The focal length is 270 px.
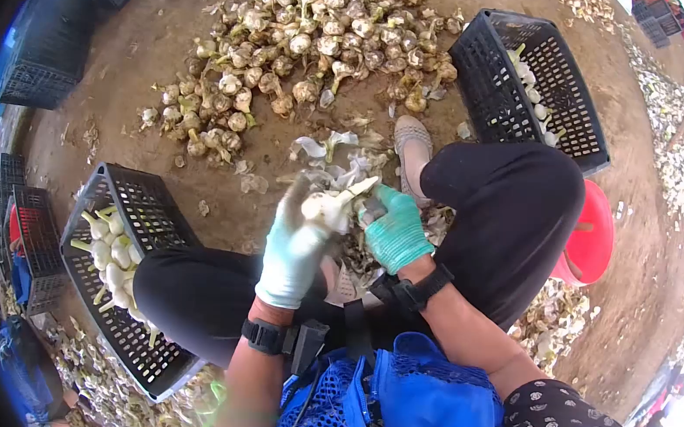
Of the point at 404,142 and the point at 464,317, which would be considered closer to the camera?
the point at 464,317

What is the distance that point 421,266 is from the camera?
0.26 meters

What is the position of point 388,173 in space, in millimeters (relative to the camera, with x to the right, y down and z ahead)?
(110, -96, 627)

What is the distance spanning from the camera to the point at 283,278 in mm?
272

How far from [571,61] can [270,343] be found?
92.3 cm

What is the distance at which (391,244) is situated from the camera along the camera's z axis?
0.839 feet

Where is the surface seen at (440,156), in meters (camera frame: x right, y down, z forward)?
(0.186, -0.109, 0.480)

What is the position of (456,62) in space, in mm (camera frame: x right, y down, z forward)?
(301, -419, 597)

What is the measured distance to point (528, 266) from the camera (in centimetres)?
24.1

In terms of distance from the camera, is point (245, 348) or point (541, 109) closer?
point (245, 348)

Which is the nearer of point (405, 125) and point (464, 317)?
point (464, 317)

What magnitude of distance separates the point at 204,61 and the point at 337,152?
0.49 meters

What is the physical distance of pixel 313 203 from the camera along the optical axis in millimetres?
289

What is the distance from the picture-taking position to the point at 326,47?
52.9 centimetres

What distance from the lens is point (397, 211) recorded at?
0.857ft

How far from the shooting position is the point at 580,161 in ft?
1.83

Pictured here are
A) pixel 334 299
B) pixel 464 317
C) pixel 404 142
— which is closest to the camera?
pixel 464 317

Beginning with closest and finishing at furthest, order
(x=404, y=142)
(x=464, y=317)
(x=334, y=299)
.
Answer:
(x=464, y=317), (x=334, y=299), (x=404, y=142)

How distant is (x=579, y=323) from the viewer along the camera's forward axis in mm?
654

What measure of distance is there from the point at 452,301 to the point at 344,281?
0.30 m

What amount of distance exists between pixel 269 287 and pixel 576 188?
0.36 meters

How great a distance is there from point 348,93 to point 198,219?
19.13 inches

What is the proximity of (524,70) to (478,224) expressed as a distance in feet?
2.12
